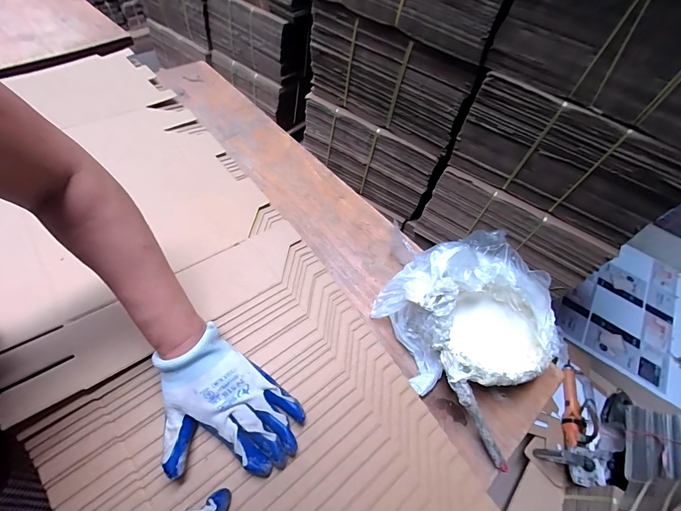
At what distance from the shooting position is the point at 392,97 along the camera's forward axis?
0.958 meters

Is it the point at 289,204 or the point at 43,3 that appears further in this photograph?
the point at 43,3

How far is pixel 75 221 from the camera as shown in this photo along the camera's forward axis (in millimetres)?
313

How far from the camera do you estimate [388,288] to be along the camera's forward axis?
55.8 centimetres

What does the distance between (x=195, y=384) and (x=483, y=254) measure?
1.485ft

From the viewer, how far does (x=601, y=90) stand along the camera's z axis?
65.0 centimetres

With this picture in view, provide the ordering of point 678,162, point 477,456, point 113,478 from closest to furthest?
point 113,478 → point 477,456 → point 678,162

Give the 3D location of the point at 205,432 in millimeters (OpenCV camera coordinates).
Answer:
(-164, 215, 393)

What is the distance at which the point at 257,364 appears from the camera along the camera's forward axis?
0.437m

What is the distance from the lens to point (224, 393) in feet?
1.278

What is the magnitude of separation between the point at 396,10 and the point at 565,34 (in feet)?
1.240

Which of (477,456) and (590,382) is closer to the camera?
(477,456)

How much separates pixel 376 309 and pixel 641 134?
64.9 centimetres

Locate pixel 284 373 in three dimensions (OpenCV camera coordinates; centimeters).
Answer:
(-7.7, 16.2, 44.4)

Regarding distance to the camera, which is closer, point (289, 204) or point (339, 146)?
point (289, 204)

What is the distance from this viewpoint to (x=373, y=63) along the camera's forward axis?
2.998 ft

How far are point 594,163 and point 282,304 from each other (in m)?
0.776

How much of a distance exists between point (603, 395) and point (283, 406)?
4.179 feet

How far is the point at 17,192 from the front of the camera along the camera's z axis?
0.943 feet

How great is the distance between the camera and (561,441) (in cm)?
102.3

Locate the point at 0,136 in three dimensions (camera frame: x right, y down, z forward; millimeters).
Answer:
(-259, -90, 245)

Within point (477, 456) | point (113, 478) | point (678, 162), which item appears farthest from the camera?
point (678, 162)

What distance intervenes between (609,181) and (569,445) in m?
0.800
